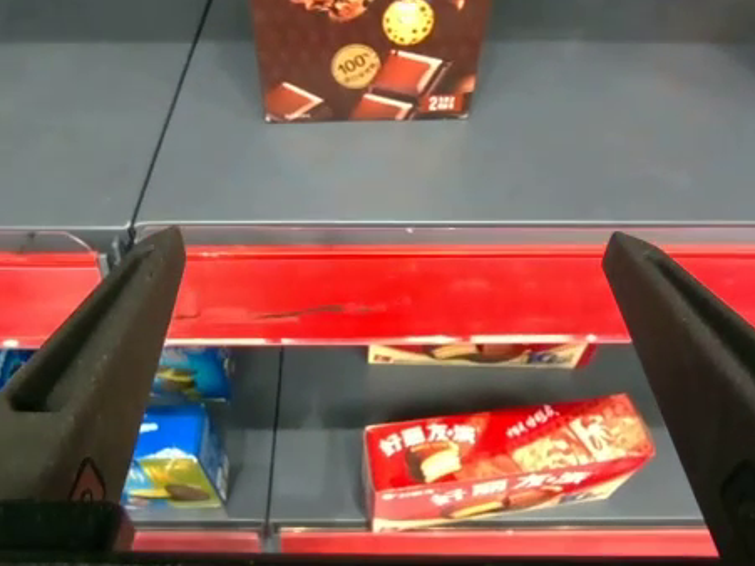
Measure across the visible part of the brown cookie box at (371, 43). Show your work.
Actual size ≈ 9.3 cm
Edge pixels: (255, 43), (482, 43)
Apparent size = 482 - 255 = 227 px
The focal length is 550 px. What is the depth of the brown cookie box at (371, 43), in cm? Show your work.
Distance from the camera = focal length * actual size / apparent size = 550 * 9.3 / 227 = 22.5 cm
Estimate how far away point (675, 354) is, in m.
0.098
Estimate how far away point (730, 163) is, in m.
0.232
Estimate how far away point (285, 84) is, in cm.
23.2
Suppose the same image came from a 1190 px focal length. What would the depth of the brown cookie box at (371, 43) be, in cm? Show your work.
Distance from the camera = focal length * actual size / apparent size = 1190 * 9.3 / 227 = 48.8 cm
